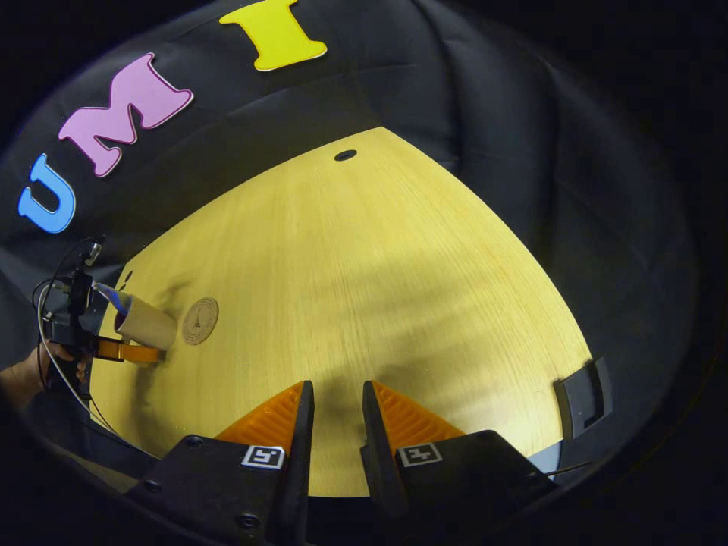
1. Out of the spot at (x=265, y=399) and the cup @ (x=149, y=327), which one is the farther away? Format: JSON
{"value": "cup @ (x=149, y=327)"}
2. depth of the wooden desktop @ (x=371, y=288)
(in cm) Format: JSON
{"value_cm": 25.9}
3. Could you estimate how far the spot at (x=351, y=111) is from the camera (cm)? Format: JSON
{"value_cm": 48.1}
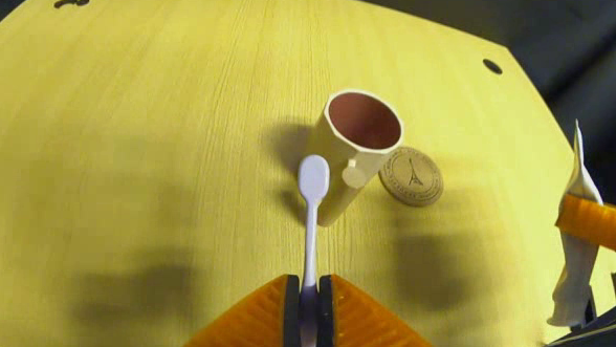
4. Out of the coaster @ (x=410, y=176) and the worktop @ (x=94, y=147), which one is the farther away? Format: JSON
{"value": "coaster"}
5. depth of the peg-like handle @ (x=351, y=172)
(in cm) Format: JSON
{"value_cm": 25.6}
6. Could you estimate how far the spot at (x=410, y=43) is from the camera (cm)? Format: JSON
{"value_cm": 57.1}
